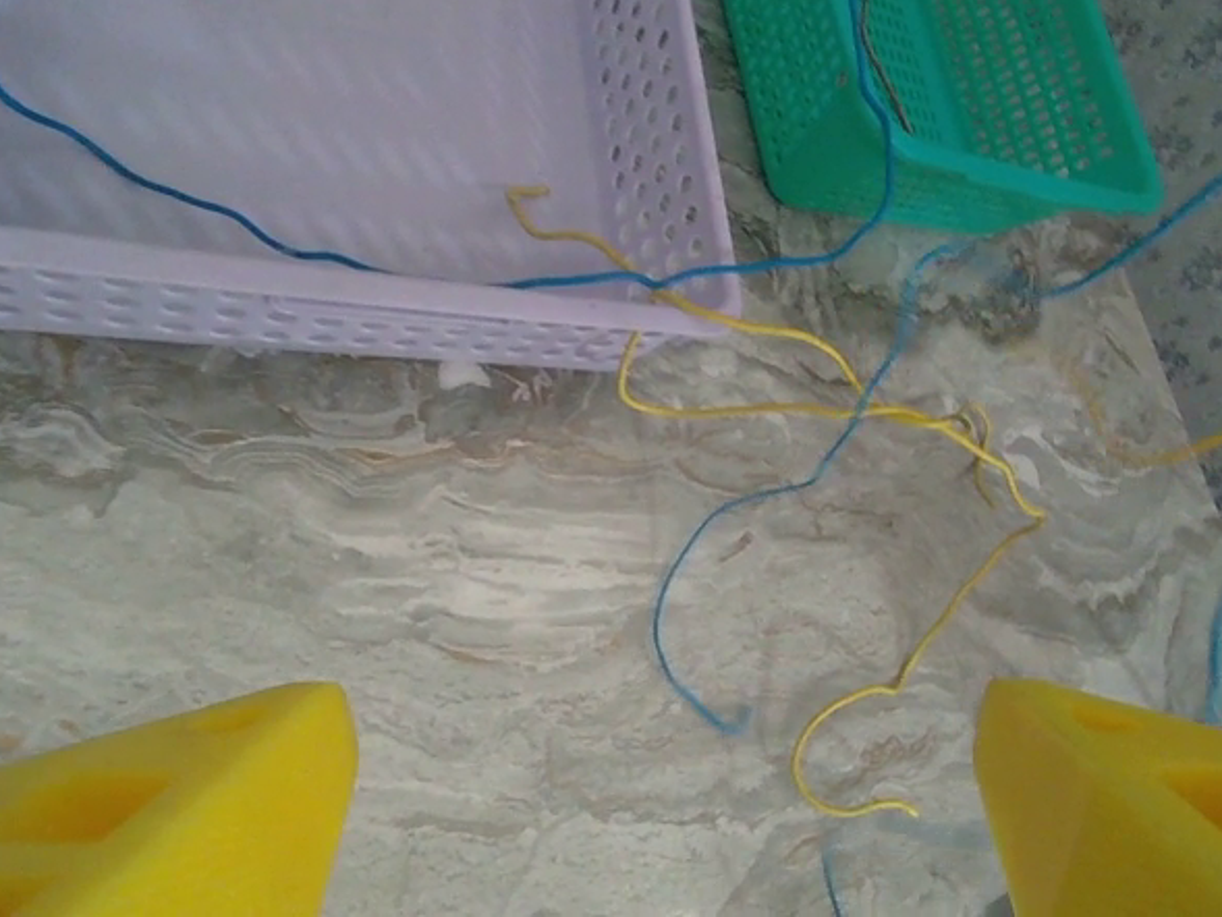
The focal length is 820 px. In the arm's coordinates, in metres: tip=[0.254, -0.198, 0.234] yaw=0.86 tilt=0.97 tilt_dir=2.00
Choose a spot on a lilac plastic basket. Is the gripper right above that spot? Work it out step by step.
Lilac plastic basket: pixel (347, 81)
Where the gripper would land: (320, 748)
Gap right in the image ~ -0.032 m (measured in the arm's xy plane; from this camera angle, the point appears right of the landing spot)
Gap up in the image ~ 0.261 m
Image right, in the arm's axes = (cos(yaw), sin(yaw)) = (cos(0.86), sin(0.86)) = (0.652, 0.758)
Image up, in the arm's axes = (-sin(yaw), cos(yaw)) = (-0.758, 0.652)
Move = gap right * image right + gap up * image up = -0.032 * (0.652, 0.758) + 0.261 * (-0.758, 0.652) = (-0.219, 0.146) m
Goal = tip + move = (0.254, -0.198) + (-0.219, 0.146) = (0.035, -0.052) m
Distance to move = sqrt((-0.219)**2 + 0.146**2) = 0.263 m
Lined up (within 0.02 m)? 0.263 >= 0.02, so no
